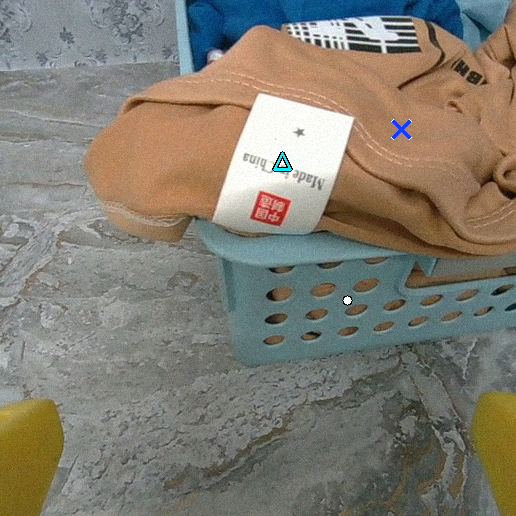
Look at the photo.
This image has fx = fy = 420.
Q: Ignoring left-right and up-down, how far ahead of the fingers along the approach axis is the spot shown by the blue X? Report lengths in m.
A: about 0.052 m
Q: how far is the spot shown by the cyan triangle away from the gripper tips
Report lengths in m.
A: about 0.059 m
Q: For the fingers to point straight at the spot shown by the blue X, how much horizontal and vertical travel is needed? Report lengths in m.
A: right: 0.038 m and up: 0.055 m
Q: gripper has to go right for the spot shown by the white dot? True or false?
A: true
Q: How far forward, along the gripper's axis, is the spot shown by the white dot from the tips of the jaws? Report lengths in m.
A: about 0.055 m
